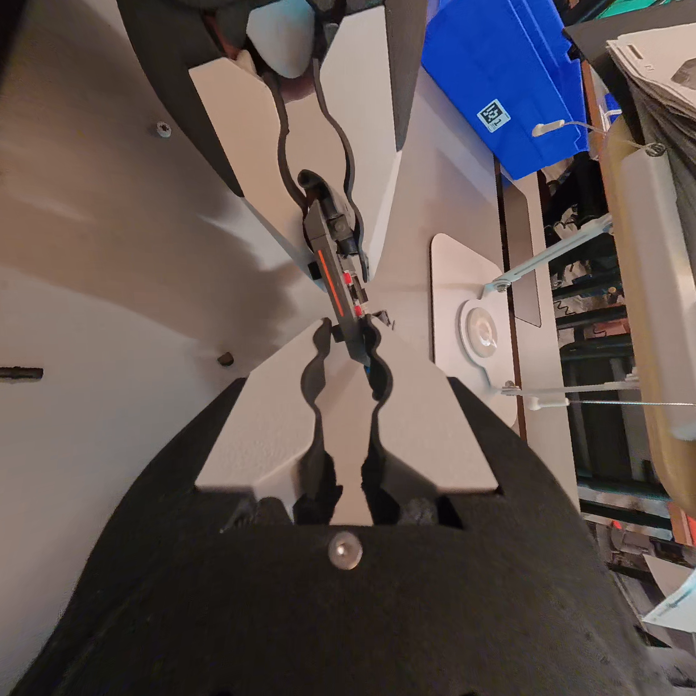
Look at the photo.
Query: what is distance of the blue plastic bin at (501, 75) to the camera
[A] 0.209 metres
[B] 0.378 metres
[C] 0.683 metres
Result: B
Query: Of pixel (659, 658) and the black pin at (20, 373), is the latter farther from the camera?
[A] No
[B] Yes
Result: A
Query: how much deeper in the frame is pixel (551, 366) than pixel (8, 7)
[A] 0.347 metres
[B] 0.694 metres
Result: A
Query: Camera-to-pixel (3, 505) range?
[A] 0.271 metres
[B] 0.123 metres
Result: B
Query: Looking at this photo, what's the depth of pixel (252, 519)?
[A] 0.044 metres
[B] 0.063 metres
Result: B
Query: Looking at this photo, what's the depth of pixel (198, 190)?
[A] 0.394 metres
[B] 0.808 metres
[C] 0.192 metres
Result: C
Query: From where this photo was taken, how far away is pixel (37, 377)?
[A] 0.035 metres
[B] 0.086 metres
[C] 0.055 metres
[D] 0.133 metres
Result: D
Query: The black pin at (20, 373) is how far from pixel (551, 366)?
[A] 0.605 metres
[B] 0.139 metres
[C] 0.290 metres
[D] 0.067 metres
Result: A
